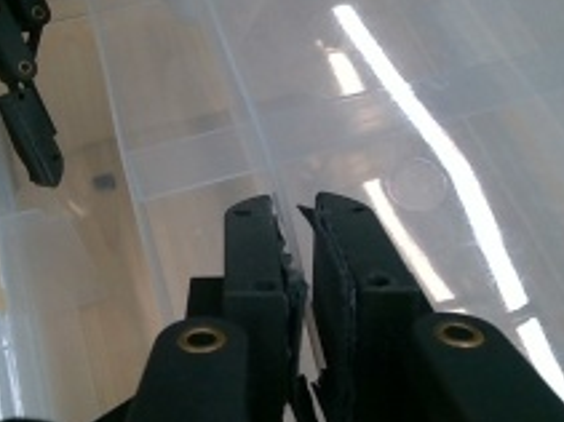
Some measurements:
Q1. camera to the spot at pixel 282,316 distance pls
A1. Close to 7.8 centimetres.

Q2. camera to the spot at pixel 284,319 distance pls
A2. Close to 7.8 centimetres.

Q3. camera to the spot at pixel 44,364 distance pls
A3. Close to 18.8 centimetres.

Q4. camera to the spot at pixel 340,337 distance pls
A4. Close to 8.2 centimetres.

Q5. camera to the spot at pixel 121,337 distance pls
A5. Close to 27.7 centimetres.

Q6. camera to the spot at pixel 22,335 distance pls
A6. Close to 18.1 centimetres.

